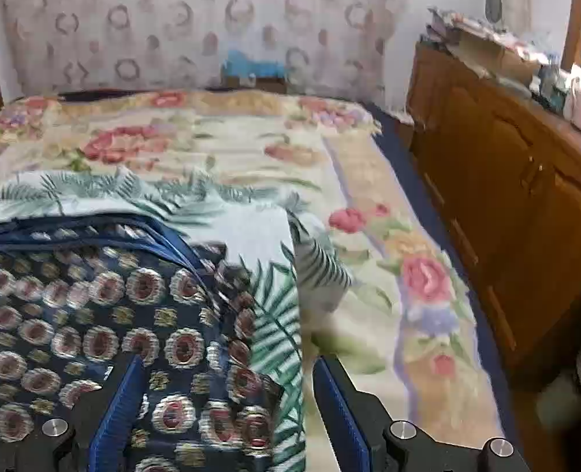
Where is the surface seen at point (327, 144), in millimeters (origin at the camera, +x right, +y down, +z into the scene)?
(110, -260, 986)

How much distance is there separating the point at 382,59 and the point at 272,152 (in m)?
1.257

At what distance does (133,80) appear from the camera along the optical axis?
172.0 centimetres

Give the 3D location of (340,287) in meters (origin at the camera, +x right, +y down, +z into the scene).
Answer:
(0.054, 0.054, 0.377)

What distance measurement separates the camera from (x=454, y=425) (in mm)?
402

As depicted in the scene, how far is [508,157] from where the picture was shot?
3.493 ft

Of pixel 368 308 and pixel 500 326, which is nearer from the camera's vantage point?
pixel 368 308

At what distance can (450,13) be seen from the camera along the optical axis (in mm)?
1313

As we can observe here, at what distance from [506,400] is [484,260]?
2.928 ft

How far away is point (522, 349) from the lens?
0.948m

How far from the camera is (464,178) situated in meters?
1.375

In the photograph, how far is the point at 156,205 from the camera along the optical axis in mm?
246

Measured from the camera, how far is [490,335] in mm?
545

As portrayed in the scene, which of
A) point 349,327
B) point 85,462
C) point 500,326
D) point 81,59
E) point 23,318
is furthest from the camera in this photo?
point 81,59

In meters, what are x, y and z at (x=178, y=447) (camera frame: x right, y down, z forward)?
(-0.033, 0.066, 0.093)

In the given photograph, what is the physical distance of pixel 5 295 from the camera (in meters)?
0.134

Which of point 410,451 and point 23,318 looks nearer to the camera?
point 410,451

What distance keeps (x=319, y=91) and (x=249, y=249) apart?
181.5cm

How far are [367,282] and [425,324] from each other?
121 mm

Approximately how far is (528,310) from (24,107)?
1.919 m

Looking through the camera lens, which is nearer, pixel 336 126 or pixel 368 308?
pixel 368 308

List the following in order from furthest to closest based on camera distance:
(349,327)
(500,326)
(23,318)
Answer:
(500,326), (349,327), (23,318)

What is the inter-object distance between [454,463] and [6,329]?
0.183 metres
